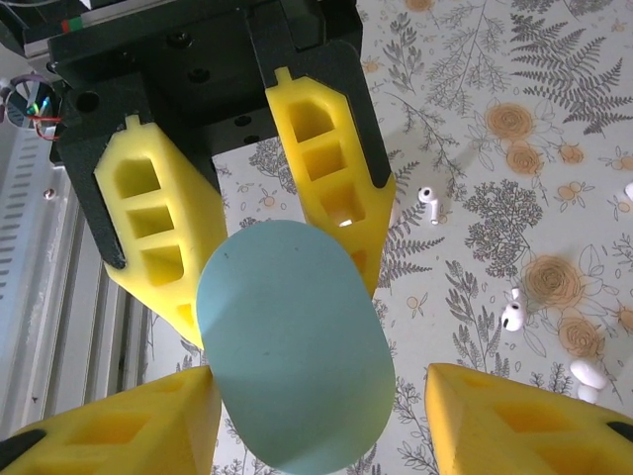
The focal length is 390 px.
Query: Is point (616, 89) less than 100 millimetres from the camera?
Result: no
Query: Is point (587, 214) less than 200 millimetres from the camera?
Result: no
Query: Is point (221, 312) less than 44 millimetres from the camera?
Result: no
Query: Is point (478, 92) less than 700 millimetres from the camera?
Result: yes
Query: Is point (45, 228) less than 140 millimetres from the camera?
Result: no
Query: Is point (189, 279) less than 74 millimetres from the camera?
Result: no
